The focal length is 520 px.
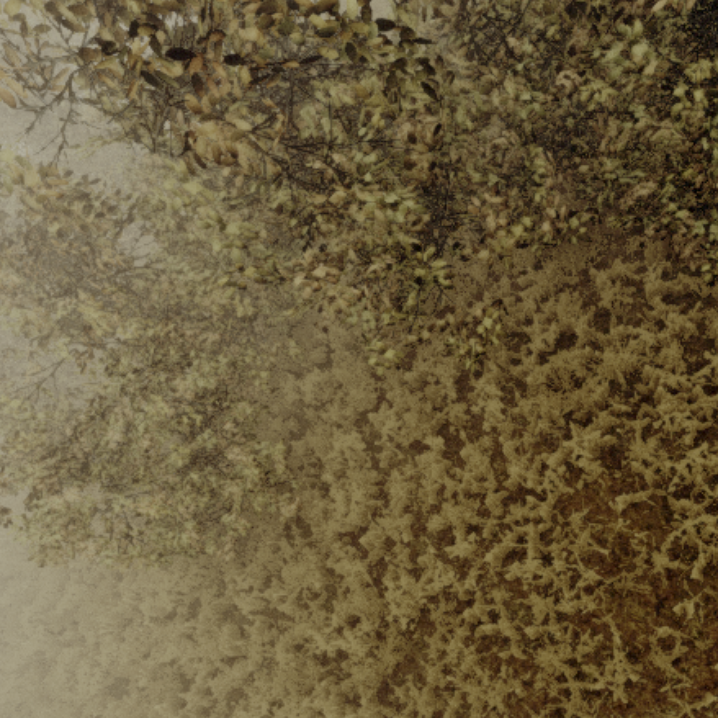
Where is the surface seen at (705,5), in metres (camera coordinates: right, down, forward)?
(2.71, -2.71, 4.22)

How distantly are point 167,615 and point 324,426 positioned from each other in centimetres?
465

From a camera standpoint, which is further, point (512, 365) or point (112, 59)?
point (512, 365)

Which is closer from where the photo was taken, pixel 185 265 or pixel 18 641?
pixel 185 265

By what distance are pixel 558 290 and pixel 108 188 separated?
453 inches

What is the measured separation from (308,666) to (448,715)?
2124 millimetres

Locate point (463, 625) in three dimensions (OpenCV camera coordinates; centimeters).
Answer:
(135, 344, 627)

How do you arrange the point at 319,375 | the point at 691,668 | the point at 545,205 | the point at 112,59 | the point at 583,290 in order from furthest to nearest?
the point at 319,375 > the point at 583,290 > the point at 545,205 > the point at 691,668 > the point at 112,59

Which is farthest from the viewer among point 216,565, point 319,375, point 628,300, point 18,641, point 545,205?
point 18,641

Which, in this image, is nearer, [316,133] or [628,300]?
[316,133]

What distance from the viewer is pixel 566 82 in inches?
192

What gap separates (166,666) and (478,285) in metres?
8.49

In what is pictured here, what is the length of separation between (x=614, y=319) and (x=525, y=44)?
11.6 feet

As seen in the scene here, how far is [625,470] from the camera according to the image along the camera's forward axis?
6082 mm

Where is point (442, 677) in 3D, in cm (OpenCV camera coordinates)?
(103, 395, 598)

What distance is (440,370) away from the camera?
26.1 ft

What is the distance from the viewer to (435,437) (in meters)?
7.40

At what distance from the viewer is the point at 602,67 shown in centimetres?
523

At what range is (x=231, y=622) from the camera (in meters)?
8.45

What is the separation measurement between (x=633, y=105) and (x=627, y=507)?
4263mm

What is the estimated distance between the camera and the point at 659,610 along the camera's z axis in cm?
516

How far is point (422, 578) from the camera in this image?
6.61 m

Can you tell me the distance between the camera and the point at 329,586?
7.70 metres
